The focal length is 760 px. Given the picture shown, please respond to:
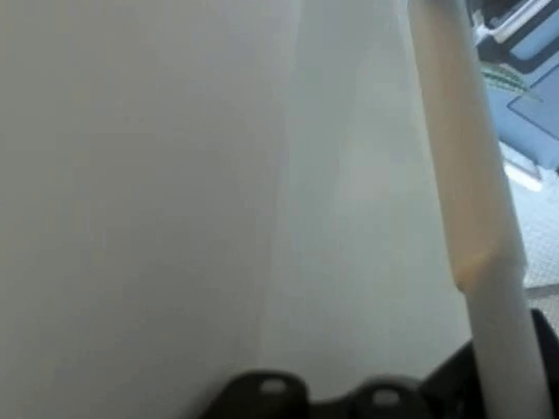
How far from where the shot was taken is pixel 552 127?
4.564ft

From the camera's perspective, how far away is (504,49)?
50.00 inches

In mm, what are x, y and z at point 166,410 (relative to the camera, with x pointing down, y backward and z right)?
(30, -112, -17)

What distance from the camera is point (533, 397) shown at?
0.413 feet

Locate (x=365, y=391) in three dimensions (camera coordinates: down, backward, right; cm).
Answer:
(3.0, -12.2, 1.4)

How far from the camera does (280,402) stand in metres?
0.115

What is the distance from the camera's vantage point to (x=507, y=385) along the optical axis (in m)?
0.129

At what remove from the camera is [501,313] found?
0.458 feet

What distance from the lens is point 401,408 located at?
11.7cm

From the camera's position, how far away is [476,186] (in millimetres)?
152

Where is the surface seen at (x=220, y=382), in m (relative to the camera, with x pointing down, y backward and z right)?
(0.028, -0.125, -0.010)

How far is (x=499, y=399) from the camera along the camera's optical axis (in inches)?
4.98
